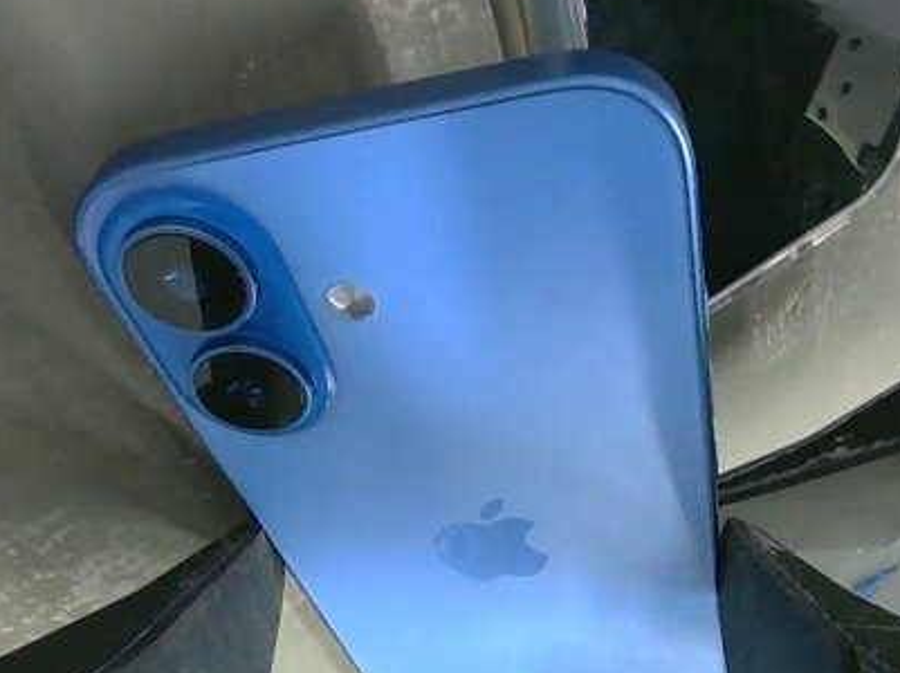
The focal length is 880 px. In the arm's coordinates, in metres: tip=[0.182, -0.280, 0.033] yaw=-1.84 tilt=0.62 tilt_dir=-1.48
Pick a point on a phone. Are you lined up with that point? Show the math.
Phone: at (503, 409)
Going straight down, the gripper lands at: (497, 544)
Gap right in the picture ≈ -0.005 m
Gap up in the picture ≈ 0.037 m
Picture right, in the arm's axes = (cos(yaw), sin(yaw)) = (cos(-1.84), sin(-1.84)) = (-0.266, -0.964)
Picture up, in the arm's axes = (-sin(yaw), cos(yaw)) = (0.964, -0.266)
Move = gap right × picture right + gap up × picture up = -0.005 × (-0.266, -0.964) + 0.037 × (0.964, -0.266) = (0.037, -0.005) m
New position = tip + move = (0.182, -0.280) + (0.037, -0.005) = (0.219, -0.285) m
Length of the move = √(0.037² + (-0.005)²) = 0.037 m
Lined up (within 0.02 m)? 0.037 ≥ 0.02, so no
